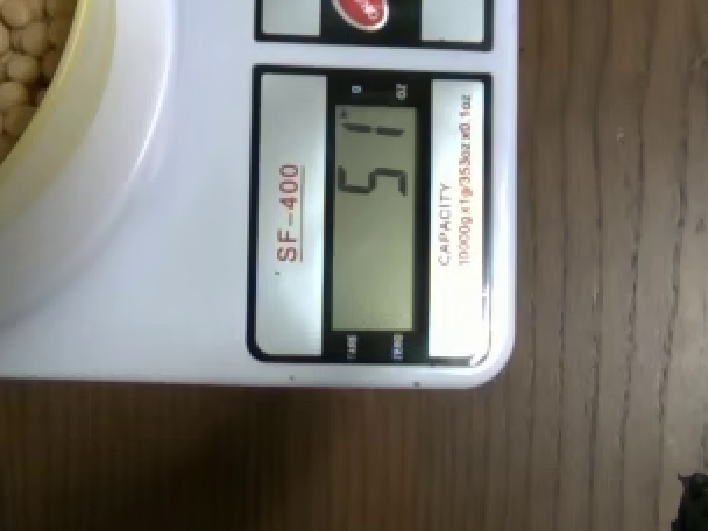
width across the display at column 373, row 129	0.7 inches.
the display at column 373, row 129 longest dimension	2.0 inches.
viewer distance to the display at column 373, row 129	6.9 inches.
